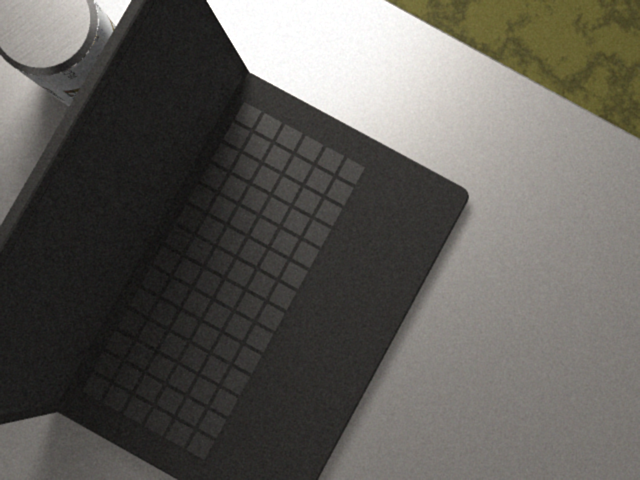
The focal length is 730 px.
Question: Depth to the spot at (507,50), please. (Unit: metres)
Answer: 1.460 m

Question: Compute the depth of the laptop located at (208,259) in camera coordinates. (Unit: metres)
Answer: 0.579 m

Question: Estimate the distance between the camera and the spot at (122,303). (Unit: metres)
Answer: 0.577 m

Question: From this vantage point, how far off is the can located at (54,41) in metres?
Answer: 0.491 m

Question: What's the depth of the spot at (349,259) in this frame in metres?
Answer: 0.579 m

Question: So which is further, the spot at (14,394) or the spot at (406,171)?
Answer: the spot at (406,171)

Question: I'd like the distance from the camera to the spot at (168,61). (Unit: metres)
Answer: 0.457 m

